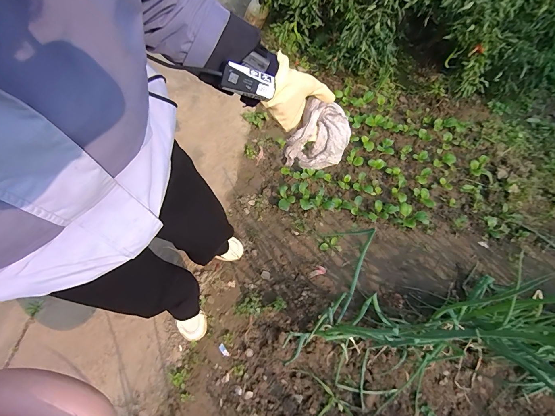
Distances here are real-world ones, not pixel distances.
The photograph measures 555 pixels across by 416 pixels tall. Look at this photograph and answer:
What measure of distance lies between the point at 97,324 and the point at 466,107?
2.24 metres

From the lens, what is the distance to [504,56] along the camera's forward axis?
171.2 centimetres

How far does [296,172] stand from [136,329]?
36.70 inches

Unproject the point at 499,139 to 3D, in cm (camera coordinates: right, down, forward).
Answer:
(126.3, -38.8, 176.0)

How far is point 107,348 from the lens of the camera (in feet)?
3.73

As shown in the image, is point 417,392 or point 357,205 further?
point 357,205

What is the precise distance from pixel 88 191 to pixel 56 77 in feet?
0.29

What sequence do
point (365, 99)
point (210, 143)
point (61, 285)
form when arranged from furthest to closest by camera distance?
1. point (365, 99)
2. point (210, 143)
3. point (61, 285)

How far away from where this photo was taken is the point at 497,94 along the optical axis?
1884 millimetres

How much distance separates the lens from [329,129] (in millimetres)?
542

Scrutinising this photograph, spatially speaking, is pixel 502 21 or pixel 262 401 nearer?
pixel 262 401

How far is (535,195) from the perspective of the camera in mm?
1597

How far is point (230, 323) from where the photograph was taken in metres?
1.19

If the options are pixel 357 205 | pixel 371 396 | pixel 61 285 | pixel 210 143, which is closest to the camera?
pixel 61 285

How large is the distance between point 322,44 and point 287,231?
148.7 cm

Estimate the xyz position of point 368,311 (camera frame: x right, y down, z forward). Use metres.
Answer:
(0.352, 0.397, 1.201)

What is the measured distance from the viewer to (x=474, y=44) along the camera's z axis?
149.7 centimetres

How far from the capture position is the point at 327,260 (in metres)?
1.32

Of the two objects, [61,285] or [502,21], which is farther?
[502,21]

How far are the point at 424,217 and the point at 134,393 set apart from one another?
1.34m

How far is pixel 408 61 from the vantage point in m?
2.00

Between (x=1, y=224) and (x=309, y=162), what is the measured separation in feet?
1.50

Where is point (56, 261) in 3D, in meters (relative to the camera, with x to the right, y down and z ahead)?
(-0.222, 0.053, 0.312)
